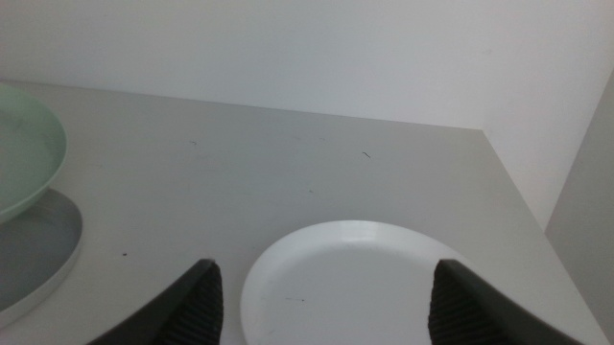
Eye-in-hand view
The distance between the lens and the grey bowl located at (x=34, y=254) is 35.1 cm.
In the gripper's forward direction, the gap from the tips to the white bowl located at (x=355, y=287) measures 19.3 cm.
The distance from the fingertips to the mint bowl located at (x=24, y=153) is 41.4 cm.
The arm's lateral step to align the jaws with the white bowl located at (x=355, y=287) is 3.1 cm to the right.
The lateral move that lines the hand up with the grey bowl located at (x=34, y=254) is 22.7 cm to the left.
